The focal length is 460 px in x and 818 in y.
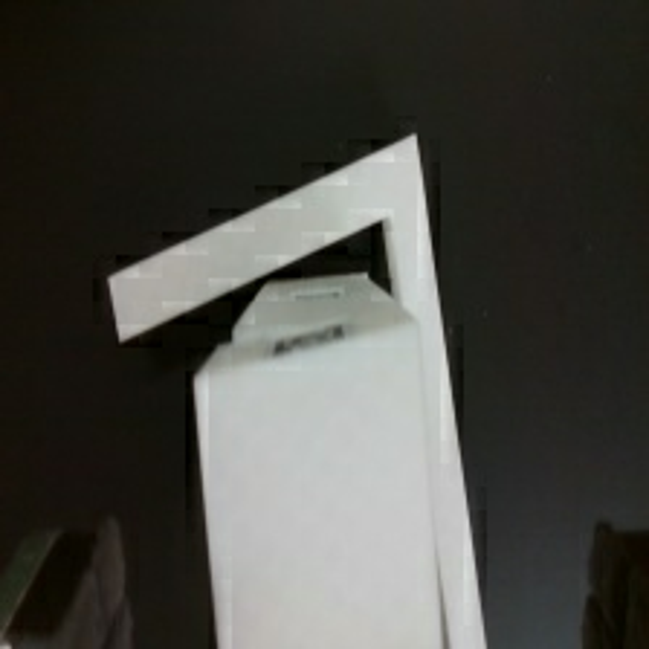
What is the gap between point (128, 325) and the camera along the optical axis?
0.24 metres

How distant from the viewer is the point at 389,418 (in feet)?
0.37

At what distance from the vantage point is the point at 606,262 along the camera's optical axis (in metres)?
0.28

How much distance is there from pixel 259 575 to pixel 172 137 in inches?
7.71

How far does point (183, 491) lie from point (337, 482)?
0.639ft

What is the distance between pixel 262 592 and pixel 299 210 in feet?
0.49

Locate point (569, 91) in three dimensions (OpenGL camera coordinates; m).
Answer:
(0.145, 0.077, -0.277)

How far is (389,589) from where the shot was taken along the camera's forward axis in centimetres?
11.6

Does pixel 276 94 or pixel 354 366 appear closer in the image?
pixel 354 366

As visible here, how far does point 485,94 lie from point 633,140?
0.09 m

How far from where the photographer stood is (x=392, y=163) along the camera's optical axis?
24.7 centimetres

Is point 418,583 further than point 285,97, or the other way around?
point 285,97

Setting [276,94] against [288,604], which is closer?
[288,604]

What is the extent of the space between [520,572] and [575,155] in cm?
15.0

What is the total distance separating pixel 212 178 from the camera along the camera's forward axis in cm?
27.1

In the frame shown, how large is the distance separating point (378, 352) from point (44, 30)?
251 mm

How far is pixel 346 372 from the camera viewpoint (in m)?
0.11

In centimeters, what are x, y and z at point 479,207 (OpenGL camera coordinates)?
(9.1, 3.8, -27.9)

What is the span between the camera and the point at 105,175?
0.27 metres

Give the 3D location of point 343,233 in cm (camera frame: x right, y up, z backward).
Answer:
(0.8, 2.6, -24.9)

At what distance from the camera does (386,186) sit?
0.813ft
